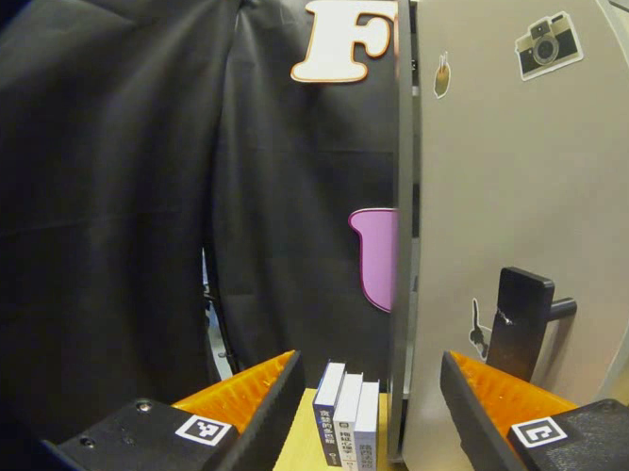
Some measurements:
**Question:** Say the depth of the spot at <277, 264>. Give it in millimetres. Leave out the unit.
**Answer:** 710

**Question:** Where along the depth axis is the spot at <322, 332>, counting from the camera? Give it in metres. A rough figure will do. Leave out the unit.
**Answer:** 0.73

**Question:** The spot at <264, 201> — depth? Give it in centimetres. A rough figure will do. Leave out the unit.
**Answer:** 69

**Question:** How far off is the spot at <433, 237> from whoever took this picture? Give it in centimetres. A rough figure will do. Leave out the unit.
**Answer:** 27

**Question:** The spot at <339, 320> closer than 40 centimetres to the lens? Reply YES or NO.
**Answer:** NO

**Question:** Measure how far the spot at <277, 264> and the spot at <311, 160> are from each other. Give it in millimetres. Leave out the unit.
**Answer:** 283

